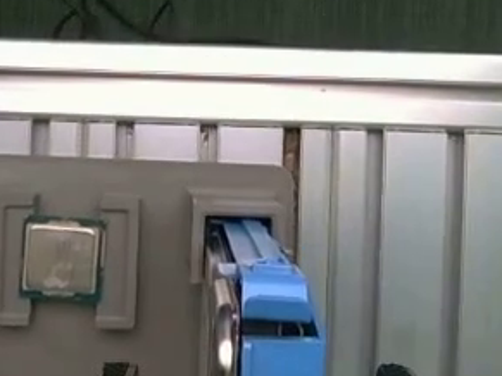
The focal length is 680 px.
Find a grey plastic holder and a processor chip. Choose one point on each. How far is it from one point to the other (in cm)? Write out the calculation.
Grey plastic holder: at (26, 361), depth ≈ 31.4 cm
Processor chip: at (61, 245), depth ≈ 30.4 cm
Gap in the image plane ≈ 5.9 cm
Depth gap = 31.4 − 30.4 = 1.0 cm
Distance = √(gap in the image plane² + depth gap²) = √(5.9² + 1.0²) = 6.0 cm
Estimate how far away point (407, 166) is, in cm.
33.1
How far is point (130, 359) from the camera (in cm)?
31.6
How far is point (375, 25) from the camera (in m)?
1.181
